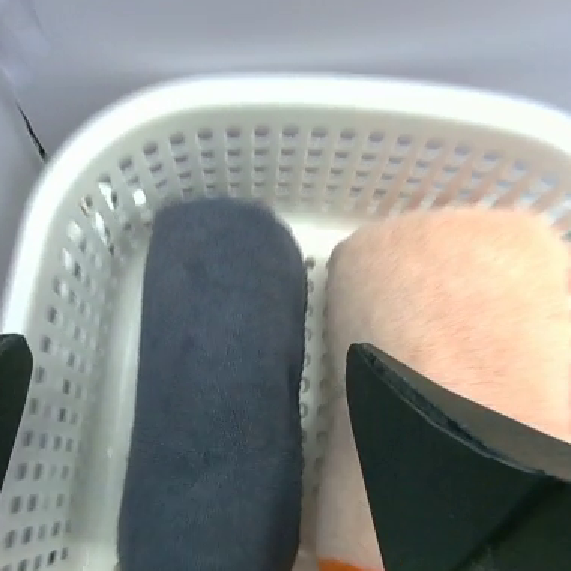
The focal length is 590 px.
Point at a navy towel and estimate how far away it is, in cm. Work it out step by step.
Position in the image: (212, 489)
Edge pixels: (138, 397), (298, 407)
Span in the image = sqrt((298 - 138)**2 + (407 - 397)**2) = 160 px
Real span ~ 6.3 cm
Distance from the camera = focal length * real span / span in the image = 590 * 6.3 / 160 = 23.2 cm
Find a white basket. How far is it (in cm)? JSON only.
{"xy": [338, 151], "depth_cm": 23.4}
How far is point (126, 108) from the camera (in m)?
0.22
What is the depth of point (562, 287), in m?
0.21
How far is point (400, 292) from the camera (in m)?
0.21
